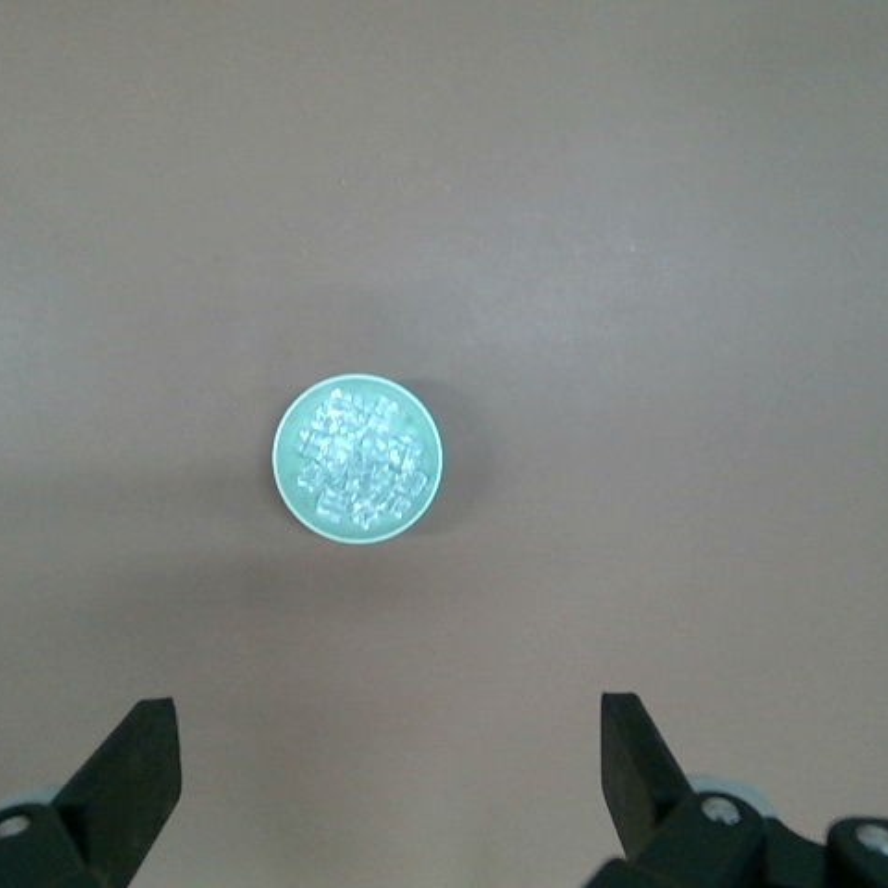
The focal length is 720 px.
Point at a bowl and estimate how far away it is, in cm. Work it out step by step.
Pixel: (289, 487)
Edge pixels: (272, 458), (443, 458)
Span in the image = 443 - 272 = 171 px
Physical span ~ 13.8 cm
Depth = focal length * physical span / span in the image = 720 * 13.8 / 171 = 58.1 cm
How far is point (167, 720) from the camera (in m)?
0.151
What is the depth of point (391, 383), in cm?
56.5
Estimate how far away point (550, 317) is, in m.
0.607
